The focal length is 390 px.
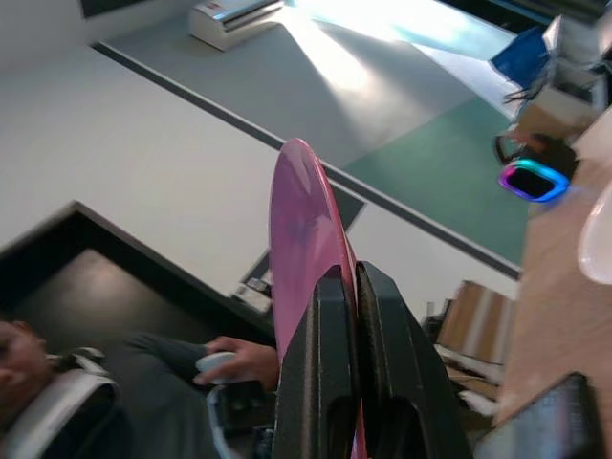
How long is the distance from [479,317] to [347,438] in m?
1.028

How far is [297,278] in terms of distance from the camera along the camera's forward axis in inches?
7.64

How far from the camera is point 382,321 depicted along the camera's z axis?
75 millimetres

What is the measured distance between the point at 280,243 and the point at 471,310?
92.6cm

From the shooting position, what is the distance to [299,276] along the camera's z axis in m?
0.192

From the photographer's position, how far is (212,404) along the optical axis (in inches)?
13.04

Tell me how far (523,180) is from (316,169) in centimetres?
54.6

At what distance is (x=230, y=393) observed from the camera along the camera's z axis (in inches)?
13.07

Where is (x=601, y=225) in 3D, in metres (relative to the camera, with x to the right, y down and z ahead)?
(0.289, 0.001, 0.375)

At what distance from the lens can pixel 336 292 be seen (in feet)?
0.276

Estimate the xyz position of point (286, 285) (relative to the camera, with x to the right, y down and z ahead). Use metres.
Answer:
(-0.010, 0.032, 0.202)

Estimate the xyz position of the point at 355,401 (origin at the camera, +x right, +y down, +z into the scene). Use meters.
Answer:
(0.008, 0.029, 0.063)

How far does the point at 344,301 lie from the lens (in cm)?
8.1

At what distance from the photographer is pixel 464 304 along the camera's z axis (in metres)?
0.999

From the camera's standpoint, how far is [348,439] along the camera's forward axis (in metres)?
0.063
